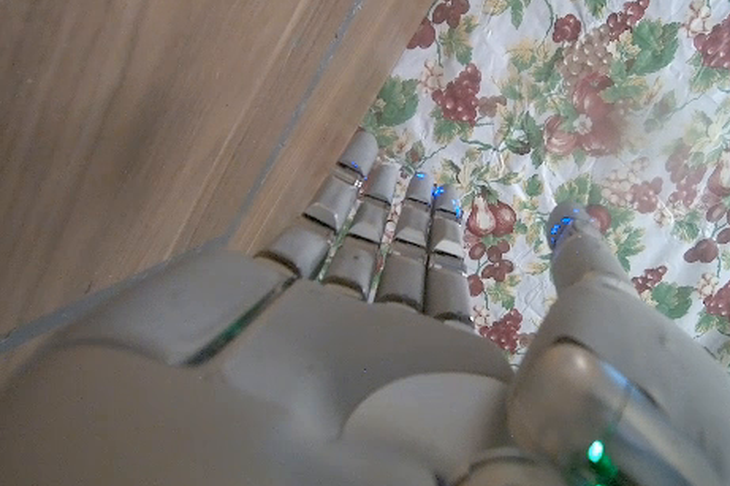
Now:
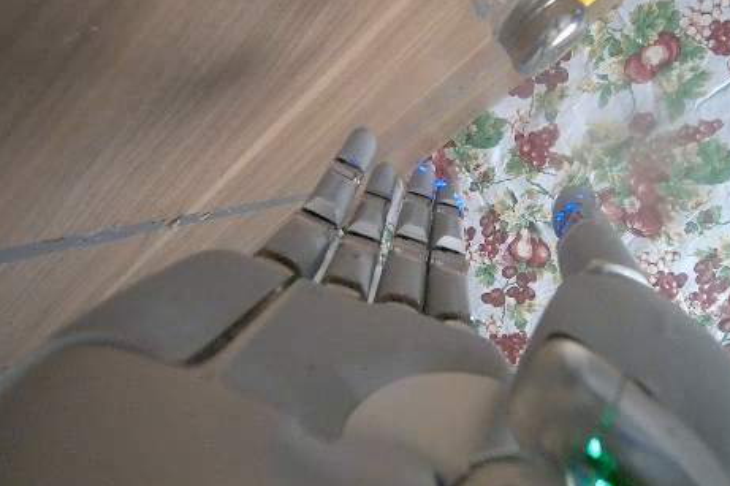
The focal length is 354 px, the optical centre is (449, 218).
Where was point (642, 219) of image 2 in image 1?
[598, 136]
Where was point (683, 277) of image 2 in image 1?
[658, 182]
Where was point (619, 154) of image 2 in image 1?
[553, 73]
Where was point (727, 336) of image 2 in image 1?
[718, 224]
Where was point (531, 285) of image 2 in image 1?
[505, 256]
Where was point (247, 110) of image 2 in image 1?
out of view
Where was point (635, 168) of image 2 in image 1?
[574, 83]
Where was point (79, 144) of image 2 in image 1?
out of view
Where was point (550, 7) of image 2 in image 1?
out of view
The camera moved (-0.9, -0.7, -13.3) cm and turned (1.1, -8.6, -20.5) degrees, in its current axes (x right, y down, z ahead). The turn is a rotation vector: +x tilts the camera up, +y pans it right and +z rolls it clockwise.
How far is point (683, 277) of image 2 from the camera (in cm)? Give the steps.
Match in image 1: (658, 182)
Lens distortion: small
Corrected for the turn = (658, 182) rotated by (-1.1, 8.6, 20.5) degrees = (734, 279)
Parallax in x = 734 - 683 = 51 px
Pixels from centre = 734 - 449 = 285 px
Depth = (focal length * move right - pixels from centre * move ahead) / parallax = (354 * (-0.9) - 285 * (-13.3)) / 51 = (-318.6 - (-3790.5)) / 51 = 3471.9 / 51 = 68.1 cm
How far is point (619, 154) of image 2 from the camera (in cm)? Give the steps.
Match in image 1: (553, 73)
Lens distortion: small, but non-square pixels can throw off triangulation
Depth by eye ≈ 68.4 cm
